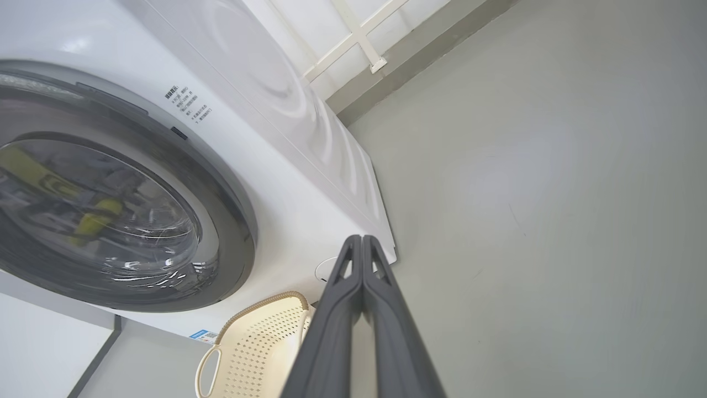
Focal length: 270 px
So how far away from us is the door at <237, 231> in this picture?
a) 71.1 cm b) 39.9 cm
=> b
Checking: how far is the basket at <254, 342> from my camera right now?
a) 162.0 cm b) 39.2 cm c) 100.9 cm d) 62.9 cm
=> d
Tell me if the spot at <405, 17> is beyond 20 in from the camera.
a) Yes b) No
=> a
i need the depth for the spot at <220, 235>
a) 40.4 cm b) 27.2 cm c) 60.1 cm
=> a
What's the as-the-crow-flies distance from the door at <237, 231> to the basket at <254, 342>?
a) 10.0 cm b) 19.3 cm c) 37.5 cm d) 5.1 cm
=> c
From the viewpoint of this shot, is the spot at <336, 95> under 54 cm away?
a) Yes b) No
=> b
